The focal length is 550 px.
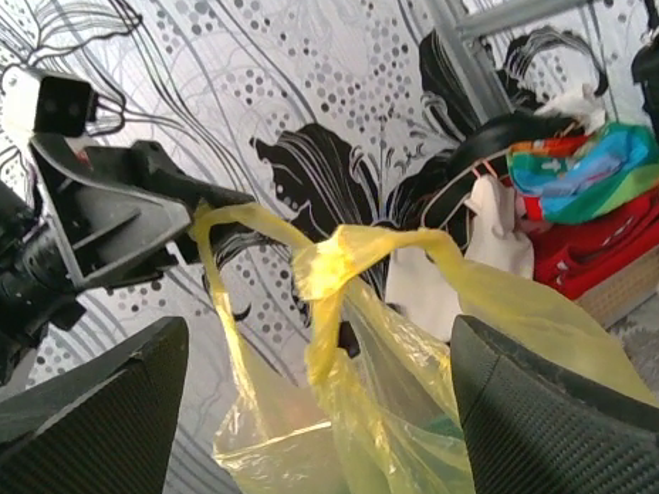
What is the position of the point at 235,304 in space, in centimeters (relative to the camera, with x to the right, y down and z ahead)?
(-15.5, 9.4, 90.2)

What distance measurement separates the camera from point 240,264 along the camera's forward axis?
89.6cm

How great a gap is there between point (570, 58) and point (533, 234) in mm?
275

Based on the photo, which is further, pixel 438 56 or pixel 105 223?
pixel 438 56

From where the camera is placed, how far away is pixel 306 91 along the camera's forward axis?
0.896 m

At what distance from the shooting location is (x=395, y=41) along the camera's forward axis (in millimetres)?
948

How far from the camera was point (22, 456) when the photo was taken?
6.7cm

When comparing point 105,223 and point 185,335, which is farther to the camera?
point 105,223

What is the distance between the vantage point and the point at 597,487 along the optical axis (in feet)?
0.227

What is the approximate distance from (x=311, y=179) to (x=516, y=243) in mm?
347

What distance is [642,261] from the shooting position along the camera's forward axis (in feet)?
2.316

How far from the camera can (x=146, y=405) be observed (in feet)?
0.373

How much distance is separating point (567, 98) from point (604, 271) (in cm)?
31.5

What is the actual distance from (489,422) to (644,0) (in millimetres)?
766

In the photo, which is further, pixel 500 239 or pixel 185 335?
pixel 500 239

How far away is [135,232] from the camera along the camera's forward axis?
320mm

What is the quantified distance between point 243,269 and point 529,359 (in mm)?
814

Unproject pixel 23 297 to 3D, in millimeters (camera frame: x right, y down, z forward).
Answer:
(-215, 35, 379)

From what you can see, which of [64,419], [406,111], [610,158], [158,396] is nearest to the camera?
[64,419]

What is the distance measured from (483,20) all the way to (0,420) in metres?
0.964

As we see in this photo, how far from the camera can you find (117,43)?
0.768m

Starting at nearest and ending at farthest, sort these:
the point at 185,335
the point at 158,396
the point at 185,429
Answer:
the point at 158,396, the point at 185,335, the point at 185,429

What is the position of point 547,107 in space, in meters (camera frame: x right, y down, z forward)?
(0.351, -0.225, 0.896)
